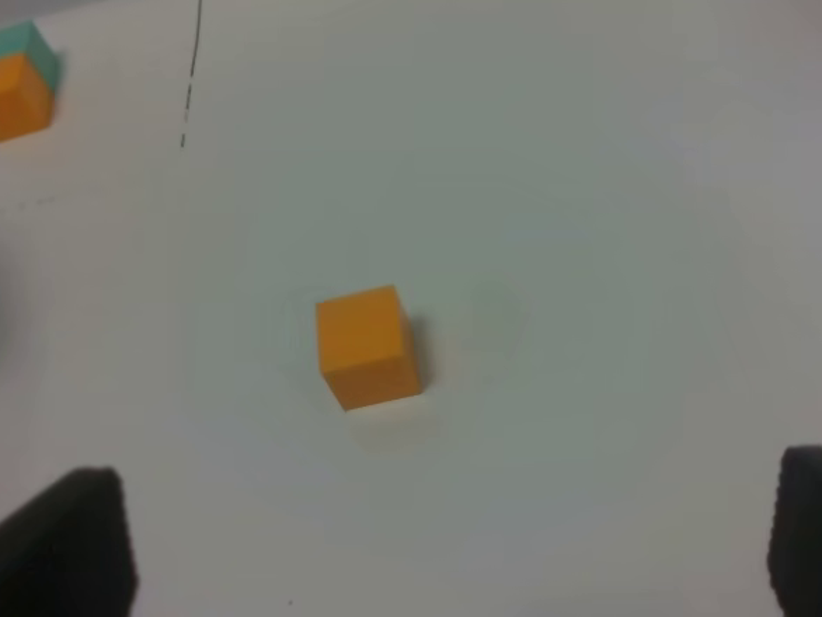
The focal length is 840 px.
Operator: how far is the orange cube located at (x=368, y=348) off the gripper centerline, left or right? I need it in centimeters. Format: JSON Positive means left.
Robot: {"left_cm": 2.3}
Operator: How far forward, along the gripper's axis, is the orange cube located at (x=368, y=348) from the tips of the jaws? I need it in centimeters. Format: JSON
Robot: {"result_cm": 24.2}
